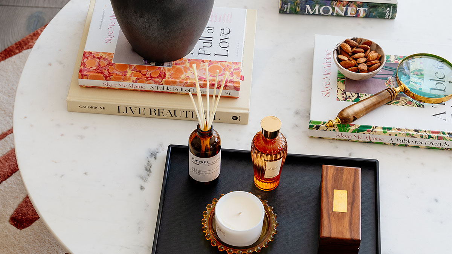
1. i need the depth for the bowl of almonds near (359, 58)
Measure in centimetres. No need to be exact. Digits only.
117
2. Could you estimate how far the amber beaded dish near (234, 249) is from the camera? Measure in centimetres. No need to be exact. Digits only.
98
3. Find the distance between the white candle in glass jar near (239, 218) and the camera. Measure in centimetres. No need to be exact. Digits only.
98
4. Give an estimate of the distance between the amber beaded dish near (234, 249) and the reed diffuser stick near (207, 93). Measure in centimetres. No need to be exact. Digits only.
22
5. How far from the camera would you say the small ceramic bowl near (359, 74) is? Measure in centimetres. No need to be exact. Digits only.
115
